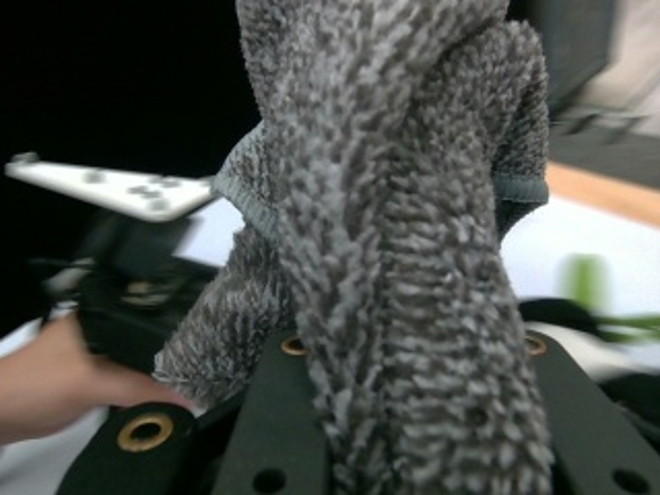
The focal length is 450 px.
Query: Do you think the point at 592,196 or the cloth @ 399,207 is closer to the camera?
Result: the cloth @ 399,207
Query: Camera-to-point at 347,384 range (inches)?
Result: 2.5 inches
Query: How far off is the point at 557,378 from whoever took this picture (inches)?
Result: 2.9 inches
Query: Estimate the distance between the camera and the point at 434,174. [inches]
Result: 2.6 inches
